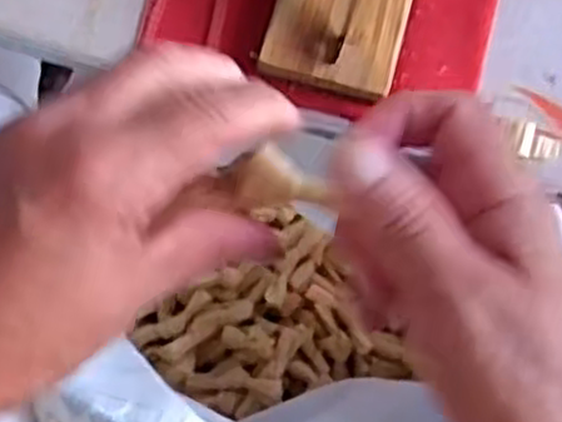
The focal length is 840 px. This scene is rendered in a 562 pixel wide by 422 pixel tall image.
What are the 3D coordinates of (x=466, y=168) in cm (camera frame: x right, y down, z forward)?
(5.4, -1.3, 25.3)

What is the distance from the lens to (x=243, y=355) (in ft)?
2.277

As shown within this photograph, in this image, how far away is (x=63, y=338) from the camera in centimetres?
22.5

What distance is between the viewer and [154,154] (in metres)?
0.223

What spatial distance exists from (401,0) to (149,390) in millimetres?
237

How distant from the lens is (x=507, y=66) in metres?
0.409

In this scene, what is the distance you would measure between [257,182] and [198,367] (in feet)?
1.526

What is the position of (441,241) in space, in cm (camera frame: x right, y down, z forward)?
(4.3, 0.8, 23.3)

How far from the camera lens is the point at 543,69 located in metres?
0.410

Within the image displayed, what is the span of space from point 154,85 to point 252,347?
0.470 meters

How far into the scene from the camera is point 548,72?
1.342 ft

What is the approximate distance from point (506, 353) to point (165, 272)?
9.7 cm

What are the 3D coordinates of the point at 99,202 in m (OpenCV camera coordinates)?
(-0.048, -0.002, 0.216)

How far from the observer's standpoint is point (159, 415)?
1.414ft

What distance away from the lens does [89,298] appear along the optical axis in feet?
0.738

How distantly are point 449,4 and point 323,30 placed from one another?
0.068m

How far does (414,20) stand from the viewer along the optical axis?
0.401 m
